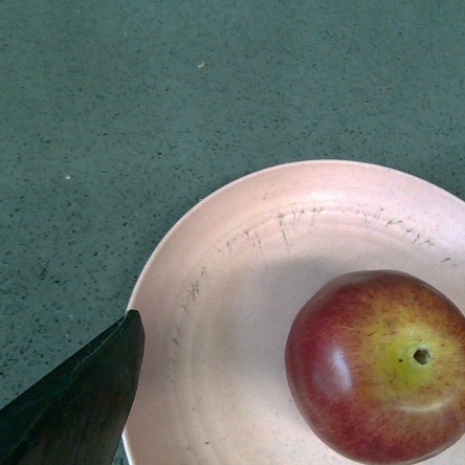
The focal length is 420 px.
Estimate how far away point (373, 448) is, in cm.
14.4
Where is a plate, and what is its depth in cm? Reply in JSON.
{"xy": [219, 330], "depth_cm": 21.8}
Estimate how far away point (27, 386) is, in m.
0.198
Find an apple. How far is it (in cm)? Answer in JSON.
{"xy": [385, 368], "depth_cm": 14.6}
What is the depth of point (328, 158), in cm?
29.6
